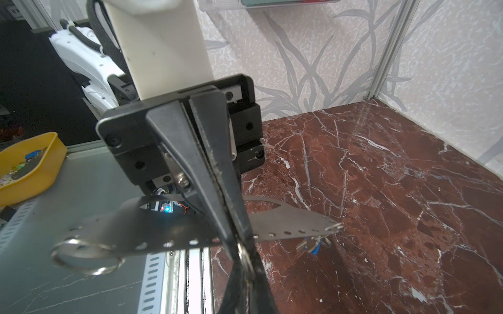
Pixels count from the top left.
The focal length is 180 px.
> From the wrist camera, does the blue key at column 318, row 247 show up left or right of the gripper?
right
